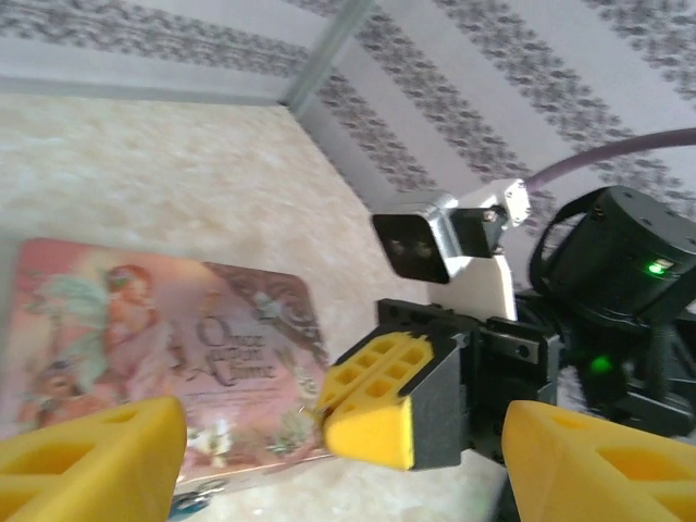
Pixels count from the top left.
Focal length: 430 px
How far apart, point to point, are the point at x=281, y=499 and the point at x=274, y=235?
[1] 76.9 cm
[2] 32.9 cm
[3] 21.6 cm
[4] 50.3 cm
[2]
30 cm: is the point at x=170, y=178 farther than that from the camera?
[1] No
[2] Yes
[2]
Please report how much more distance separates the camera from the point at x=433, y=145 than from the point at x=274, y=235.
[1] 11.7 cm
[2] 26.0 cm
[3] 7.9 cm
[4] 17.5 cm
[4]
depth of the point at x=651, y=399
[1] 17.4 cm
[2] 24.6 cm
[2]
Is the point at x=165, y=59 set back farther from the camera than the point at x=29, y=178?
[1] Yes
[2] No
[1]
